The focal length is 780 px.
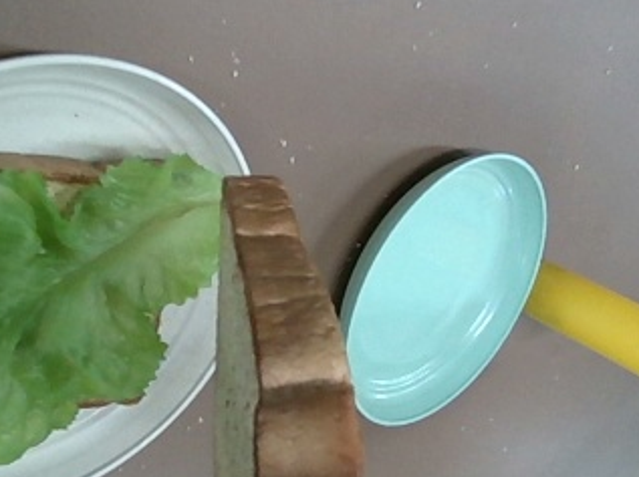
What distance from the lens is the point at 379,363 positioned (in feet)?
1.717

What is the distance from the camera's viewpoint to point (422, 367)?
561mm

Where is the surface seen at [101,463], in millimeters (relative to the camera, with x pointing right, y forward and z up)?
(-101, 368, -105)

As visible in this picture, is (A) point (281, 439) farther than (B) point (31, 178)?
No

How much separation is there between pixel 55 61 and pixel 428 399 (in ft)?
1.235

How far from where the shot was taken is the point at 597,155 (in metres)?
0.636

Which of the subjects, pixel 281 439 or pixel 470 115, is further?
pixel 470 115

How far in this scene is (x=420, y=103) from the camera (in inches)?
17.89

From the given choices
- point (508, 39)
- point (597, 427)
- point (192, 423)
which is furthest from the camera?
point (597, 427)

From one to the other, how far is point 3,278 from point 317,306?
0.166 m

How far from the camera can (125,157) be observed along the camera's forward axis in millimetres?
331

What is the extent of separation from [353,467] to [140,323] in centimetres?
19.6

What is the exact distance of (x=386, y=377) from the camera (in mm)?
531

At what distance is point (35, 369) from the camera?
0.311 metres

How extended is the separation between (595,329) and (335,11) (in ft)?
1.148

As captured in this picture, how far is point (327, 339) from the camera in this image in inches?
6.04

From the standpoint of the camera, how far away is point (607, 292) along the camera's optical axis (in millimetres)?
605

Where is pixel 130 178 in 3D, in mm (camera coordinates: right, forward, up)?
(-74, 311, 24)

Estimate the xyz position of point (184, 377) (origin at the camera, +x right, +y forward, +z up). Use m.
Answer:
(-0.066, 0.388, -0.069)

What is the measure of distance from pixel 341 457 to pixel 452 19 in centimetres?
35.3

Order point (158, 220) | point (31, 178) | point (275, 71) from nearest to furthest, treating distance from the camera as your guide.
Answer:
point (31, 178), point (158, 220), point (275, 71)

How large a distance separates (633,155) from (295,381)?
0.622m

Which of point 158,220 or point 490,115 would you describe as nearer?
point 158,220
